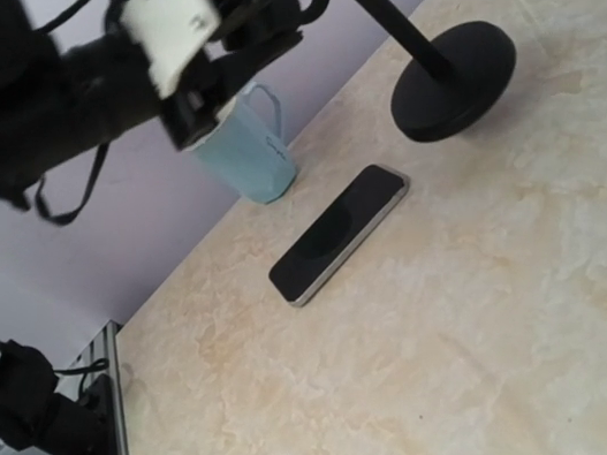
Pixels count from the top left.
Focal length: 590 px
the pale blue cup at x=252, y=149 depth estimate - 61.3 cm
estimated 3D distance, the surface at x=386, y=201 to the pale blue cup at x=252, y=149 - 18.0 cm
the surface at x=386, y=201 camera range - 49.6 cm
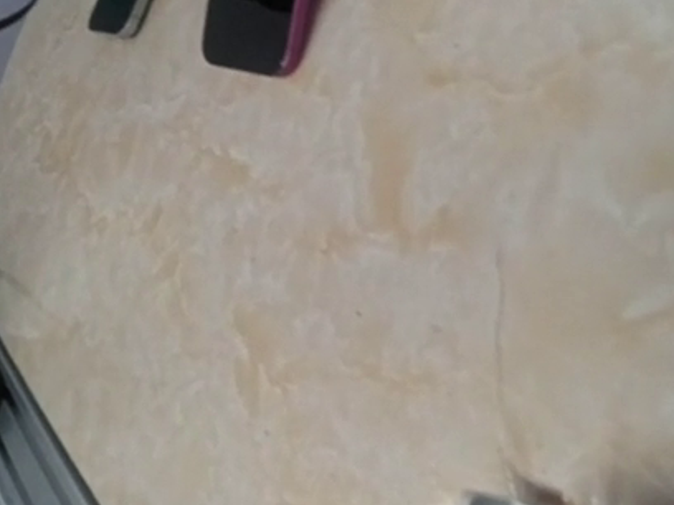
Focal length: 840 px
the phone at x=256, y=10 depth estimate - 38.9 cm
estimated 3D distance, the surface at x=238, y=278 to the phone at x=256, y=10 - 12.7 cm
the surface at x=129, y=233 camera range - 45.5 cm
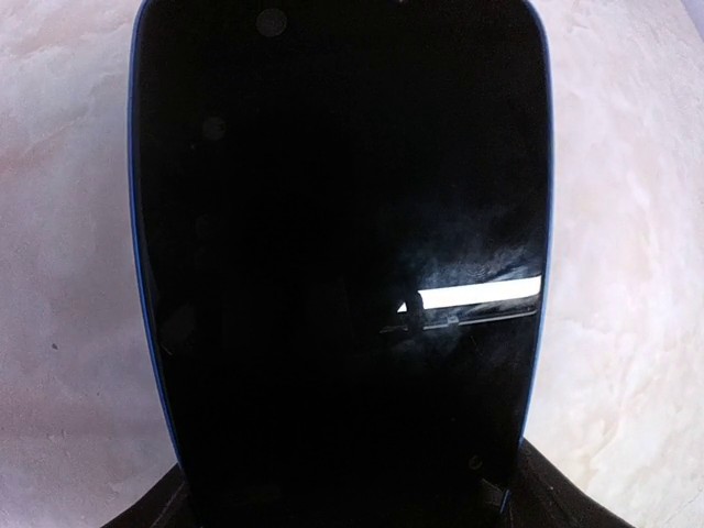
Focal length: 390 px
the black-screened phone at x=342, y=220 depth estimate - 6.0 cm
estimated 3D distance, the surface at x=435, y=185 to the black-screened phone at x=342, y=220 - 1.6 cm
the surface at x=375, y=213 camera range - 6.1 cm
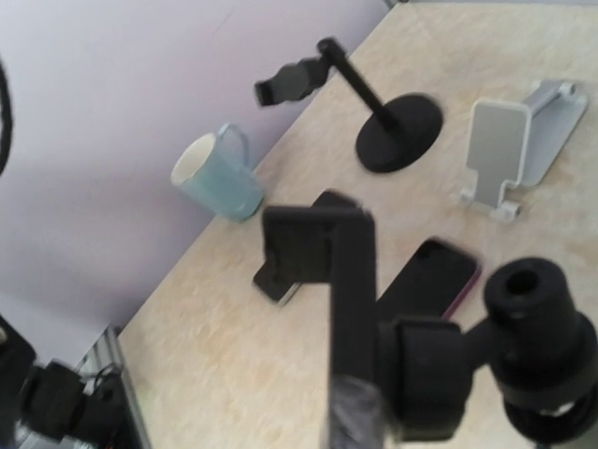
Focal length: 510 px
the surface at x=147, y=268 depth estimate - 81.5 cm
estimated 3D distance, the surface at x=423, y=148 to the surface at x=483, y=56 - 14.8 cm
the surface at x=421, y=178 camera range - 53.5 cm
